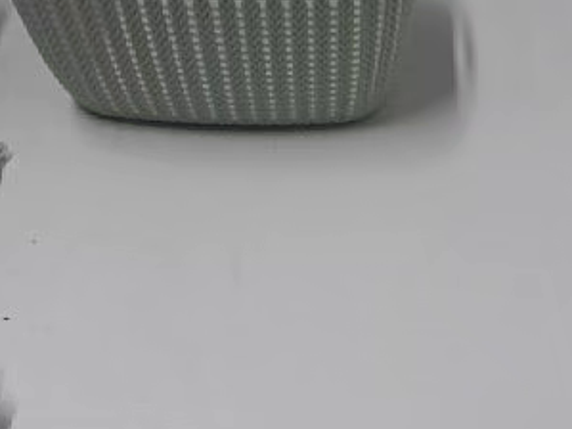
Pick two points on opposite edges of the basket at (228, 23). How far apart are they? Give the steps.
Real span ≈ 18.2 cm
Edge pixels: (22, 18), (408, 18)
Apparent span = 408 - 22 = 386 px
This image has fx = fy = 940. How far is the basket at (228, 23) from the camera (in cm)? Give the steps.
Distance from the camera = focal length × real span / apparent span = 940 × 18.2 / 386 = 44.3 cm
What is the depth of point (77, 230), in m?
0.45
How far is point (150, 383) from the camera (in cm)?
39.4
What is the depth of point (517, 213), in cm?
46.3
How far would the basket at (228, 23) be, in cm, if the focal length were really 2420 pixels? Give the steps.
Distance from the camera = focal length × real span / apparent span = 2420 × 18.2 / 386 = 114.1 cm
